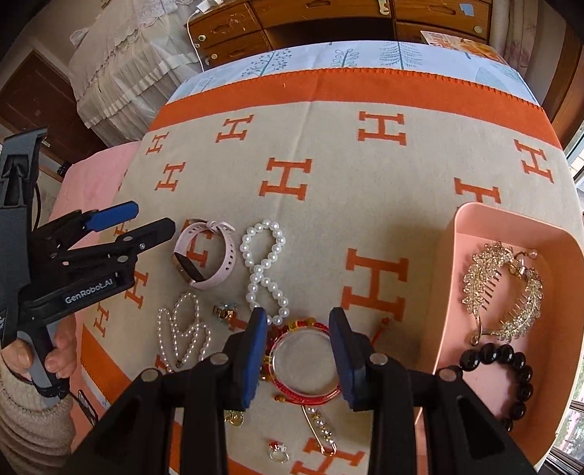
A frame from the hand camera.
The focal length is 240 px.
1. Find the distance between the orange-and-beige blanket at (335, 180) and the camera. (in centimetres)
19.6 cm.
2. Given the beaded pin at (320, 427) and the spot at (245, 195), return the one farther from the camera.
The spot at (245, 195).
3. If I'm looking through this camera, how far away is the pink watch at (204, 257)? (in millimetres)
214 mm.
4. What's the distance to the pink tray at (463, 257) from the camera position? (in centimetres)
13.6 cm.
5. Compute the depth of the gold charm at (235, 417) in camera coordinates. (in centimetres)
14.8 cm.
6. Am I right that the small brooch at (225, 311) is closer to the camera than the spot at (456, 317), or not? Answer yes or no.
No.
